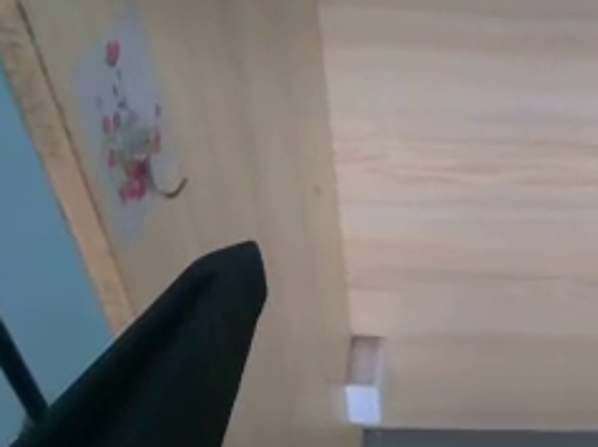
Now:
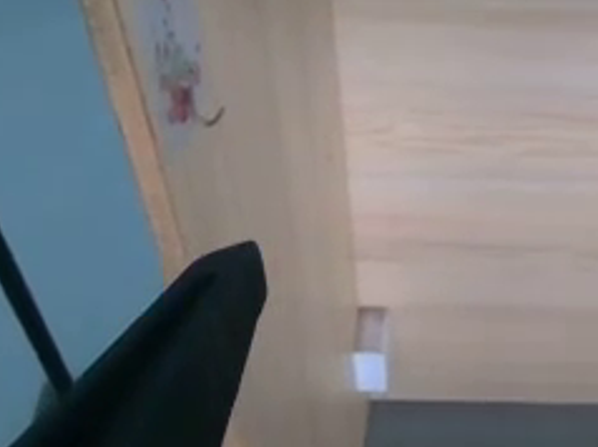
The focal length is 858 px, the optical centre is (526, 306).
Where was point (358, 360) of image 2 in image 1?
[349, 392]
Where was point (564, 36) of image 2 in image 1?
[565, 62]
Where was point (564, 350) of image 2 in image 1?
[565, 379]
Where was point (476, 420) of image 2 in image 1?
out of view
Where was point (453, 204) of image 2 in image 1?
[449, 233]
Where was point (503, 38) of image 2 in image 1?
[501, 65]
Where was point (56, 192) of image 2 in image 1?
[42, 209]
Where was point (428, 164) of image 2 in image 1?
[423, 193]
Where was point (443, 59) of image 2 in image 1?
[438, 85]
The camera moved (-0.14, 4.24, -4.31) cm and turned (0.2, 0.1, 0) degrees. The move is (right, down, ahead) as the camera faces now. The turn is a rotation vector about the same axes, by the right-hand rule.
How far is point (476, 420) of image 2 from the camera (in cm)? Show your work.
Match in image 1: out of view, so can't triangulate
Estimated depth ≈ 126.2 cm
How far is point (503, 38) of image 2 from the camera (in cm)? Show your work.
Match in image 1: (501, 65)
Lens distortion: small
Without the rotation = (501, 65) rotated by (-0.2, -0.1, 0) degrees = (500, 68)
Disparity in y = 68 − 38 = 30 px
Pixels from centre = 68 − 306 = -238 px
Depth = (focal length × move down − pixels from centre × move ahead) / disparity = (858 × 4.24 − (-238) × (-4.31)) / 30 = (3637.92 − 1025.78) / 30 = 2612.14 / 30 = 87.1 cm
